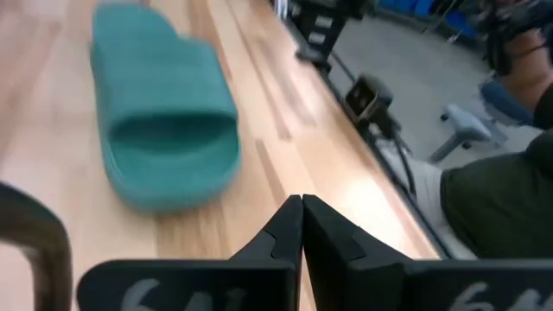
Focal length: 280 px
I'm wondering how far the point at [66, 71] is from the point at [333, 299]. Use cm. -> Somewhere around 30.2 cm.
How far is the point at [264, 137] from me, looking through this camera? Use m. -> The point at [264, 137] sits about 0.286 m away.
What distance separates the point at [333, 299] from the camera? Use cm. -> It's about 6.8 cm away.
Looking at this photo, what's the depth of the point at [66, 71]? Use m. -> Depth: 0.254 m.
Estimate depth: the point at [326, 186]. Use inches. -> It's about 10.6 in away.
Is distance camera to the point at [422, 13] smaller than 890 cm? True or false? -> True
